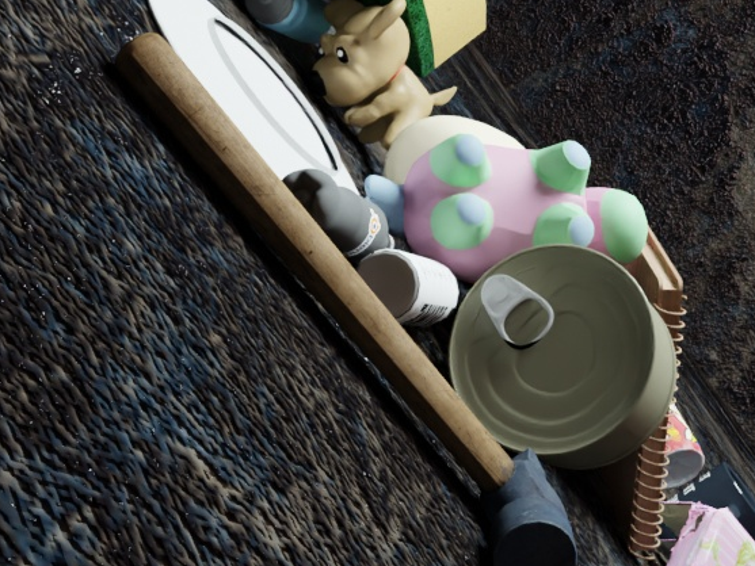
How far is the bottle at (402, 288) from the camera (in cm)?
73.3
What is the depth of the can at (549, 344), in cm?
76.1
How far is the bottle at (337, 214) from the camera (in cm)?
69.5
